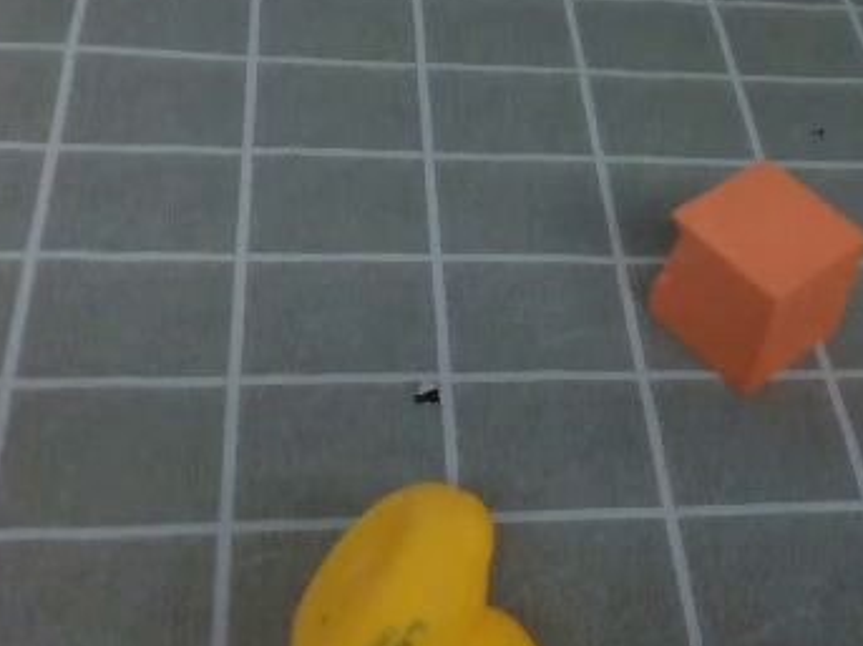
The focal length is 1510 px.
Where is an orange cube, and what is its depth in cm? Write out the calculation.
Position in the image: (763, 265)
Edge pixels: (690, 346), (818, 197)
Apparent span = sqrt((818 - 690)^2 + (346 - 197)^2) = 196 px
Real span: about 5.3 cm
Depth = focal length * real span / apparent span = 1510 * 5.3 / 196 = 40.8 cm
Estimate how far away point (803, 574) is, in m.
0.365
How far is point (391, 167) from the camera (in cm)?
44.8
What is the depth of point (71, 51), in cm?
46.3
